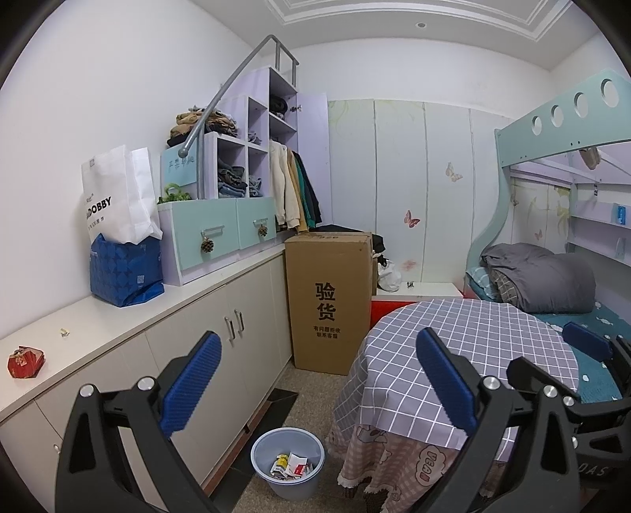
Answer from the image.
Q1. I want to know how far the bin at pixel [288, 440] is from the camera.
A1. roughly 0.73 meters

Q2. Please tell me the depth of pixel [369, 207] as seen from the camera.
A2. roughly 1.78 meters

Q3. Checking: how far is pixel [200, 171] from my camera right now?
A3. roughly 0.85 meters

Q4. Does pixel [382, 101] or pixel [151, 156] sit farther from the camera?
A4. pixel [382, 101]

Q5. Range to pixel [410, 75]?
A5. roughly 1.40 meters

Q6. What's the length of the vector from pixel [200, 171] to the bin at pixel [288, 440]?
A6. roughly 1.09 meters

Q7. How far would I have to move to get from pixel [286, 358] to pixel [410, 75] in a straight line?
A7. roughly 2.28 meters

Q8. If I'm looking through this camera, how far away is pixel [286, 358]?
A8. roughly 1.40 meters

